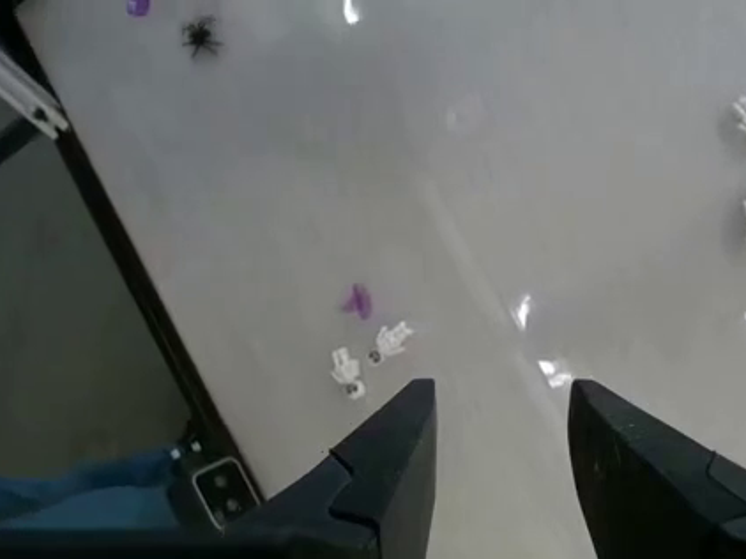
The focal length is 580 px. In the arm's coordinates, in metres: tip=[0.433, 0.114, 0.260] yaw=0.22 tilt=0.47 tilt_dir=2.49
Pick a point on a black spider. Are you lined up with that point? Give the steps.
Black spider: at (200, 29)
Where the gripper would land: (607, 344)
Gap right in the picture ≈ -0.286 m
Gap up in the picture ≈ 0.222 m
Picture right, in the arm's axes = (cos(yaw), sin(yaw)) = (cos(0.22), sin(0.22)) = (0.976, 0.218)
Picture up, in the arm's axes = (-sin(yaw), cos(yaw)) = (-0.218, 0.976)
Move = gap right · picture right + gap up · picture up = -0.286 · (0.976, 0.218) + 0.222 · (-0.218, 0.976) = (-0.328, 0.154) m
Goal = tip + move = (0.433, 0.114) + (-0.328, 0.154) = (0.105, 0.268) m
Distance to move = √((-0.328)² + 0.154²) = 0.362 m
Lined up (within 0.02 m)? 0.362 ≥ 0.02, so no
